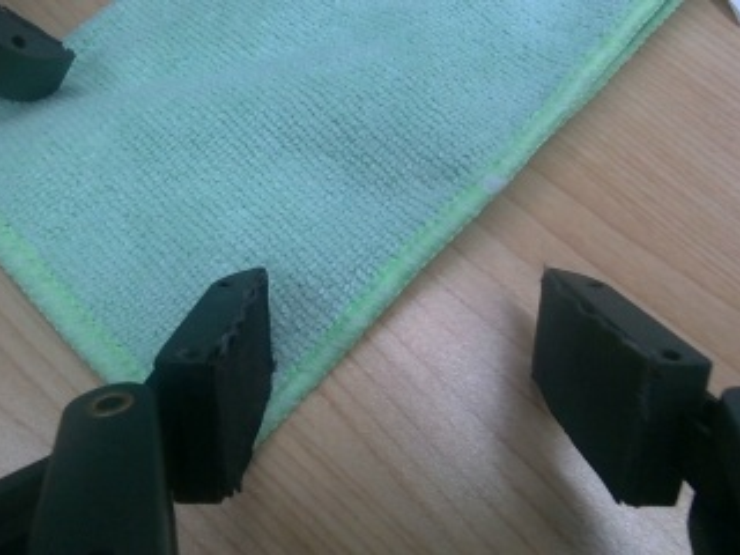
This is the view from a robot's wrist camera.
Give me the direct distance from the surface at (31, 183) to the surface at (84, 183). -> Roughly 0.013 m
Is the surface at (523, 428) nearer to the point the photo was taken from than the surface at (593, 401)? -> Nope
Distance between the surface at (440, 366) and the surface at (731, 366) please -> Roughly 0.062 m
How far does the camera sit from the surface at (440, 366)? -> Roughly 0.109 m
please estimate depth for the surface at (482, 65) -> Roughly 0.119 m
